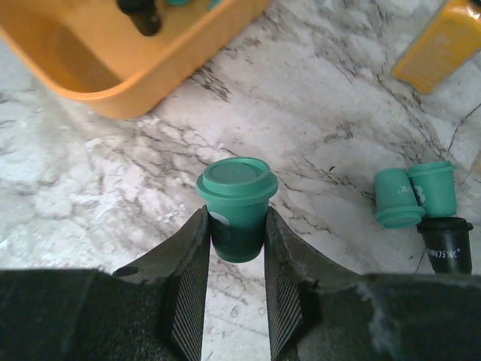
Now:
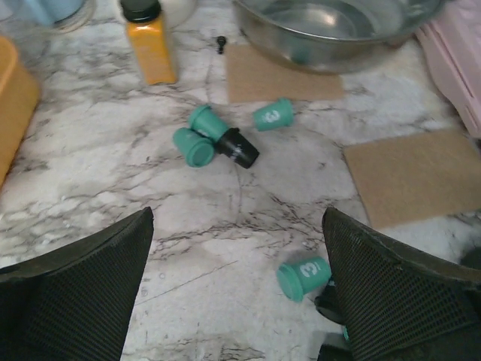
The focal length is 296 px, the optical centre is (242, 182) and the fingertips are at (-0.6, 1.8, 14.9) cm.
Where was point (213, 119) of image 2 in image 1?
[449, 191]
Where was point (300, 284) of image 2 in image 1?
out of view
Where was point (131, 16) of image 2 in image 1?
out of view
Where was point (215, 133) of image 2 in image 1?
[437, 208]
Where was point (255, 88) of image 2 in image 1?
out of view
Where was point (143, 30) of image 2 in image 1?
[470, 19]
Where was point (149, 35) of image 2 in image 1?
[470, 31]
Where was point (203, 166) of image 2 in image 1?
[387, 228]
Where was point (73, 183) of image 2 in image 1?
[239, 136]
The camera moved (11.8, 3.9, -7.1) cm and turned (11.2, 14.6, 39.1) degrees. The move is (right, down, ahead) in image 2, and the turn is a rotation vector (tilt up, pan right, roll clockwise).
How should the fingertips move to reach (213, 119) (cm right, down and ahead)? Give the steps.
Same point in image 1: (449, 191)
Lens distortion: small
Without the rotation = (449, 191) rotated by (-11.2, -14.6, -39.1) degrees = (338, 148)
Shift in x = 338 - 213 = 125 px
Pixels from centre = 338 - 242 = 96 px
Depth = (focal length * move right - pixels from centre * move ahead) / shift = (296 * 11.8 - 96 * (-7.1)) / 125 = (3492.8 - (-681.6)) / 125 = 4174.4 / 125 = 33.4 cm
Right of the camera = (x - centre x) * depth / focal length = (213 - 242) * 33.4 / 296 = -3.3 cm
Down from the camera = (y - centre y) * depth / focal length = (119 - 182) * 33.4 / 296 = -7.1 cm
Offset = (right, down, depth) - fingertips = (-3.3, -7.1, 33.4) - (-0.6, 1.8, 14.9) = (-2.7, -8.9, 18.5) cm
Is that point where the fingertips would close? no
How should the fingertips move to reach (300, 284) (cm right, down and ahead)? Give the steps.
Same point in image 1: out of view, so can't triangulate
Estimated depth ≈ 25.6 cm
Right of the camera = (x - centre x) * depth / focal length = (300 - 242) * 25.6 / 296 = 5.0 cm
Down from the camera = (y - centre y) * depth / focal length = (284 - 182) * 25.6 / 296 = 8.8 cm
Offset = (right, down, depth) - fingertips = (5.0, 8.8, 25.6) - (-0.6, 1.8, 14.9) = (5.6, 7.0, 10.7) cm
Is that point where the fingertips would close? no
